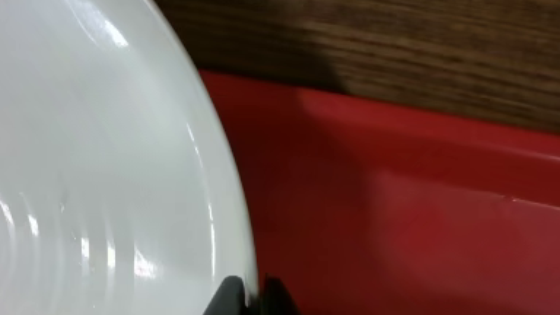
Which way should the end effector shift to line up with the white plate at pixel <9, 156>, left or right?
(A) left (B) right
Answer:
(A) left
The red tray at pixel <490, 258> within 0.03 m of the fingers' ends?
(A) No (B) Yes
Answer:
(A) No
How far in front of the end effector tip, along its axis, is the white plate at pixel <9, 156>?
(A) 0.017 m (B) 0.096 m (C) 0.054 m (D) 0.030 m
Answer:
(D) 0.030 m
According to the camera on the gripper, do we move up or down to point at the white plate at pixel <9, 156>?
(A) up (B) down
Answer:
(A) up
